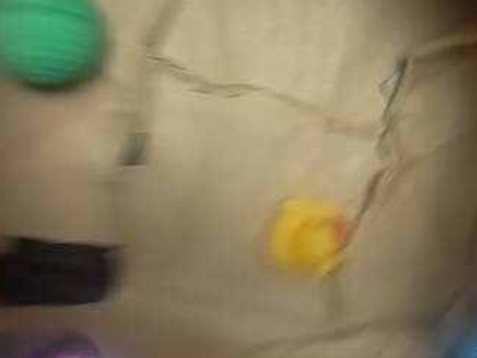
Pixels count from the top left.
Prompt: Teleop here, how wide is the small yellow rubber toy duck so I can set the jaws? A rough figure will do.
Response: 3 cm

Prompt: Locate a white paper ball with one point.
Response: No white paper ball in this image

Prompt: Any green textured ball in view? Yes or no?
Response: Yes

